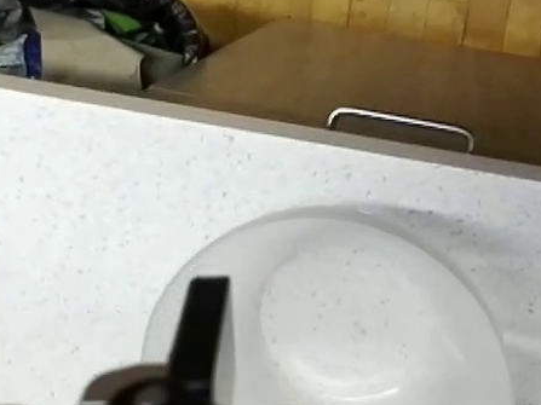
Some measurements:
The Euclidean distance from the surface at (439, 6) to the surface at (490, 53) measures sixteen centimetres.
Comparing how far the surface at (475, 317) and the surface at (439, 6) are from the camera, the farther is the surface at (439, 6).
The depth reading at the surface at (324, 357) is fifty-five centimetres.
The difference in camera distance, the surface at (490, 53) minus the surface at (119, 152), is eighty centimetres.
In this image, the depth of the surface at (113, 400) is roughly twelve centimetres.
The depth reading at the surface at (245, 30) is one hundred fifty-three centimetres.
